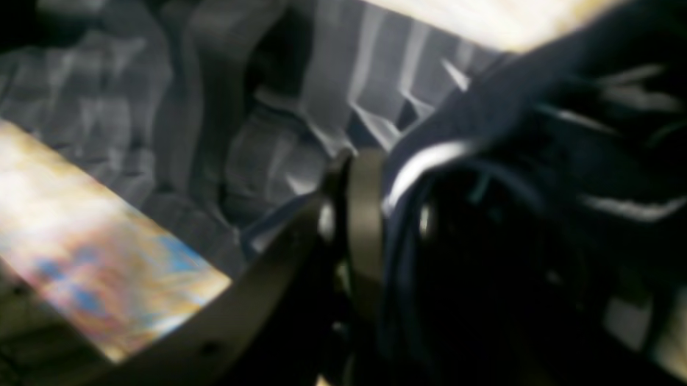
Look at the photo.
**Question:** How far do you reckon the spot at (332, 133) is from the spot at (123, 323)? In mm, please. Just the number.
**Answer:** 194

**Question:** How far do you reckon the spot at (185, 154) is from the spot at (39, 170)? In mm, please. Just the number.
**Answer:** 128

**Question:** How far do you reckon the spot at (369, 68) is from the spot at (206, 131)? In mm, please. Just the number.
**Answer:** 102

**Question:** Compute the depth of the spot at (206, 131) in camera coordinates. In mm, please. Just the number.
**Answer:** 246

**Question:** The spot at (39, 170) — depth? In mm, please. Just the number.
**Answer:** 303

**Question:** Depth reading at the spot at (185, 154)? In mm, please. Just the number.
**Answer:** 250

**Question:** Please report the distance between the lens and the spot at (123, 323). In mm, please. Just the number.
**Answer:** 284

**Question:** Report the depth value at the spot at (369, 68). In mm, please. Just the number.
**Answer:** 223

